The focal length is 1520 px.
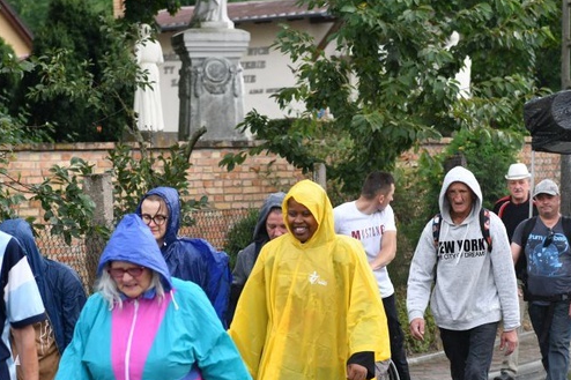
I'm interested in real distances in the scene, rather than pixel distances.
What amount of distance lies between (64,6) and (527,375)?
15947 millimetres

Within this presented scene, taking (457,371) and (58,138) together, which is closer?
(457,371)

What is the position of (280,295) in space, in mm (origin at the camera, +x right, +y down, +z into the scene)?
(-25, 502, 7218)

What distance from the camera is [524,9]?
566 inches

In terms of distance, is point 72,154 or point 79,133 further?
point 79,133

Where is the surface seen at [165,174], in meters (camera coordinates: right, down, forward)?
(-1.02, -0.13, 12.97)

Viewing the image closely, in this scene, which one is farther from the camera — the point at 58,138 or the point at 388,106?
the point at 58,138

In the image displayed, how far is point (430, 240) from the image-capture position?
31.8ft

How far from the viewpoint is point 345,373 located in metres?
7.17

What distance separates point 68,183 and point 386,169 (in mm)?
5054

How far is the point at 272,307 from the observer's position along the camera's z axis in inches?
286

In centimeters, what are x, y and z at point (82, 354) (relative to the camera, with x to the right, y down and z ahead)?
(-80, 65, 596)

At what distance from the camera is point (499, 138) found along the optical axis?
14657 mm

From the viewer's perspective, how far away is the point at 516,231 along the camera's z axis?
470 inches

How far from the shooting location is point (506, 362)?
13341mm

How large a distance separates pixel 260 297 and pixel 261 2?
3727 cm

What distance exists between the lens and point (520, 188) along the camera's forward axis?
44.3 ft

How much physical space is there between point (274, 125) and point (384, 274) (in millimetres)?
4207

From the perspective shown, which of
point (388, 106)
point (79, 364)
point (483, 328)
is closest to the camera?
point (79, 364)

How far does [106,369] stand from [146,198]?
2.29 metres

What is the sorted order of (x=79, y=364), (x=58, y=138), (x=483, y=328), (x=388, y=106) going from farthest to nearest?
1. (x=58, y=138)
2. (x=388, y=106)
3. (x=483, y=328)
4. (x=79, y=364)

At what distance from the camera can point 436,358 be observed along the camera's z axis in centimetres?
1489

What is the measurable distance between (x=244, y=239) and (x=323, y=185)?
1.31 metres
